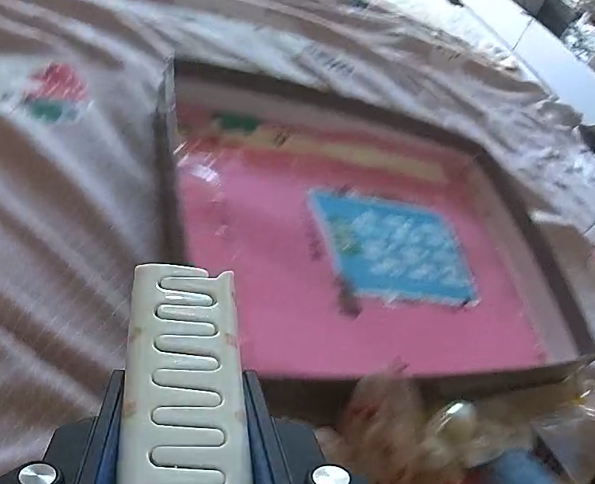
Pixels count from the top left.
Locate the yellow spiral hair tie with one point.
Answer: There isn't a yellow spiral hair tie in this view.
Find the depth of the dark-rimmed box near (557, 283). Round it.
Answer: 14 in
